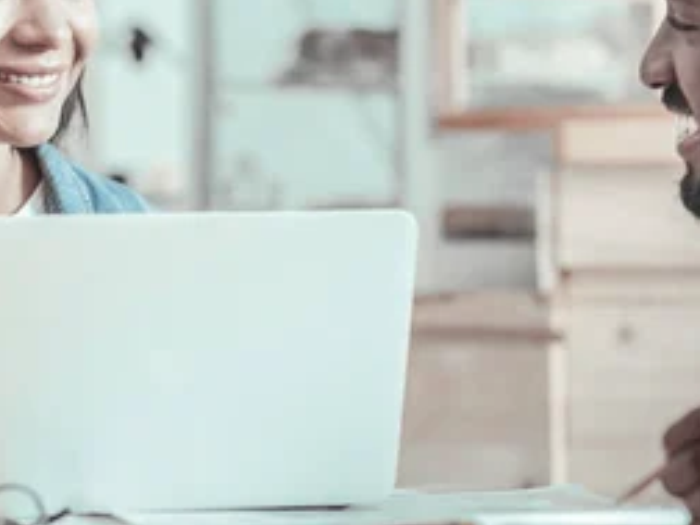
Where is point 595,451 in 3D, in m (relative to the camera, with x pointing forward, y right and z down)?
(3.54, 0.36, 0.27)

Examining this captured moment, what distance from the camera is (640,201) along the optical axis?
350cm

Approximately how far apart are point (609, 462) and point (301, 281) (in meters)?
2.10

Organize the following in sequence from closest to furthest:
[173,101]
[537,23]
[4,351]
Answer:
[4,351], [537,23], [173,101]

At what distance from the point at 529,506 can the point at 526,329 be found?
6.42ft

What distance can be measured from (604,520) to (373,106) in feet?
10.2

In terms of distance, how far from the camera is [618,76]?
4.14 metres

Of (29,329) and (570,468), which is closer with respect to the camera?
(29,329)

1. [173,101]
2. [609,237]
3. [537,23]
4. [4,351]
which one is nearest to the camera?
[4,351]

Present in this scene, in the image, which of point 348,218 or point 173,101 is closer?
point 348,218

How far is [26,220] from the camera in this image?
1454mm

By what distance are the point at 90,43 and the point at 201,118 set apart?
273 cm

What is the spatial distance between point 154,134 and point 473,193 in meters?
2.13

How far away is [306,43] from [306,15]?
0.18 m

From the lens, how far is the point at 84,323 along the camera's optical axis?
4.81 feet

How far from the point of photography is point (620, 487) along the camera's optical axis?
352 centimetres

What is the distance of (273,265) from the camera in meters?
1.49

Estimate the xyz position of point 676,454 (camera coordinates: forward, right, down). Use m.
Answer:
(1.38, 0.18, 0.11)

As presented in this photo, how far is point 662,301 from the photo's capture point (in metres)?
3.51

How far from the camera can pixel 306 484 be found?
1553mm

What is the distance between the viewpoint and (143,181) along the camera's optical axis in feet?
17.7

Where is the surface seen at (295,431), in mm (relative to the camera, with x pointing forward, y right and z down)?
(1531, -34, 107)

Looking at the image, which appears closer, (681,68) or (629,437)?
(681,68)
